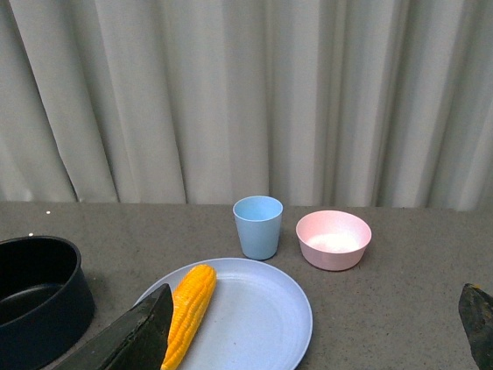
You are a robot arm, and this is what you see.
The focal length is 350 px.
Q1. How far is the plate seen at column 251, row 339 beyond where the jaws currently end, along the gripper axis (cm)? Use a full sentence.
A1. The forward distance from the fingertips along the gripper's axis to the plate seen at column 251, row 339 is 21.3 cm.

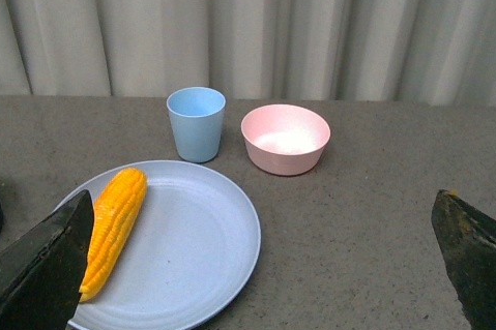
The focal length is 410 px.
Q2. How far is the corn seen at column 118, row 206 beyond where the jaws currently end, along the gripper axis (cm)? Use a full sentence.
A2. The forward distance from the fingertips along the gripper's axis to the corn seen at column 118, row 206 is 24.0 cm.

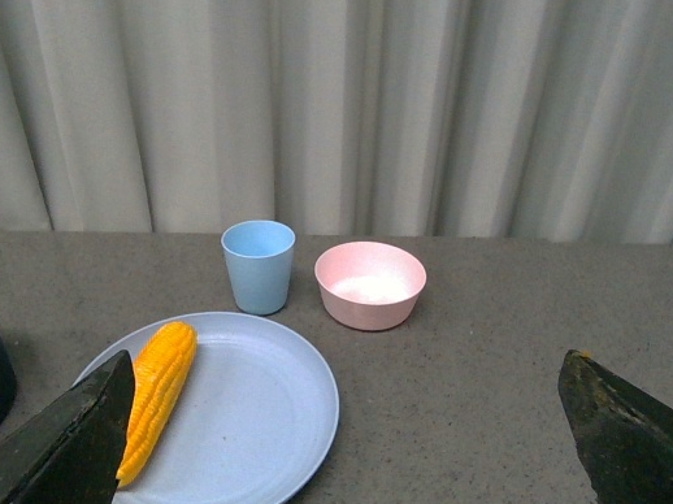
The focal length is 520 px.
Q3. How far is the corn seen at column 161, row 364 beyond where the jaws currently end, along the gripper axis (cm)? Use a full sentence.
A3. The forward distance from the fingertips along the gripper's axis to the corn seen at column 161, row 364 is 24.8 cm.

